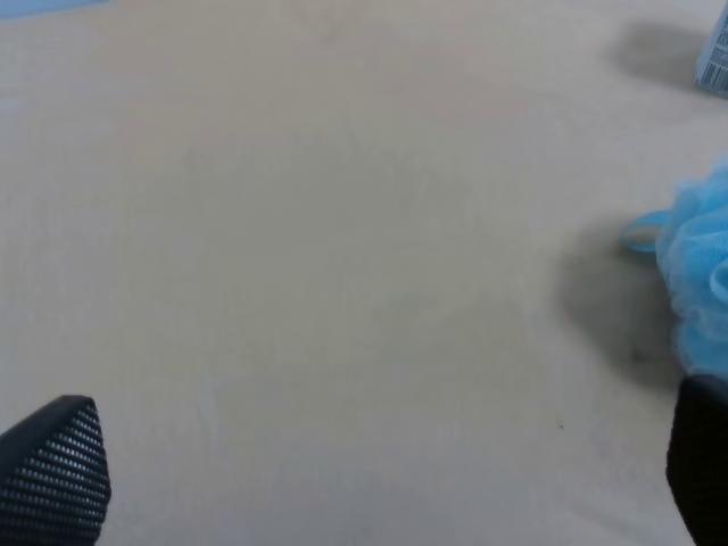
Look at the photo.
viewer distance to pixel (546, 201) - 0.46 m
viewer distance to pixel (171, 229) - 0.46 m
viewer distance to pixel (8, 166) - 0.50 m
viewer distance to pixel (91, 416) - 0.12 m
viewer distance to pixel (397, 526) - 0.35 m
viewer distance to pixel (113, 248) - 0.45 m
